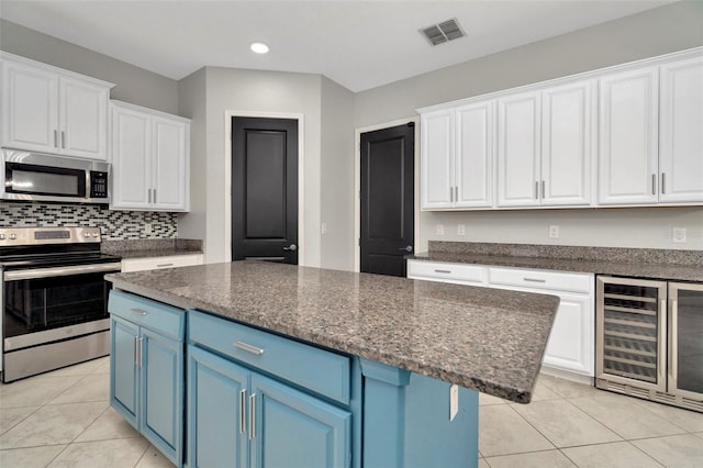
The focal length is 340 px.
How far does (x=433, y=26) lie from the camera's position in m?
2.96

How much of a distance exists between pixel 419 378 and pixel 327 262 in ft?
10.1

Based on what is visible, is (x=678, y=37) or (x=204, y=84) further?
(x=204, y=84)

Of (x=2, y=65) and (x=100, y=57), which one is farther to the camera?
(x=100, y=57)

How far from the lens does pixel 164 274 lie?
1.87 metres

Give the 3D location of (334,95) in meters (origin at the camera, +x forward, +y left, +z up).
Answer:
(4.04, 0.20, 1.63)

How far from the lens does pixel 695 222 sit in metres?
2.51

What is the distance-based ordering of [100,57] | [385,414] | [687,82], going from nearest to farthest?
[385,414] → [687,82] → [100,57]

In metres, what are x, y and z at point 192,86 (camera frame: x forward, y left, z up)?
(3.88, 1.79, 1.67)

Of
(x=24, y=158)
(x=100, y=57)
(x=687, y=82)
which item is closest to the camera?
(x=687, y=82)

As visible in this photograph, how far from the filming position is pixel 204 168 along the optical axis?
3730 millimetres

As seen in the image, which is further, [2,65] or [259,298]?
[2,65]

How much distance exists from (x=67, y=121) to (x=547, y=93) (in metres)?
4.03

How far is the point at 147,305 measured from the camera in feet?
5.26

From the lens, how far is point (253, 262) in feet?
8.20

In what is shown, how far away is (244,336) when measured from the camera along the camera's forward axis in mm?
1172

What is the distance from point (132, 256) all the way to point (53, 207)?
0.82 m

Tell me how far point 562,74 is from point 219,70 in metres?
3.39

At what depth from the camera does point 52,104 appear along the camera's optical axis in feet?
9.29

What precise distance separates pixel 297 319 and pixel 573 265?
2462 millimetres

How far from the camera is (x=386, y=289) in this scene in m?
1.50

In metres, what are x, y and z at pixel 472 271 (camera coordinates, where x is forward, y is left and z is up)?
(2.91, -1.03, -0.32)

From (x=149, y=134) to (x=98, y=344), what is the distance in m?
2.07
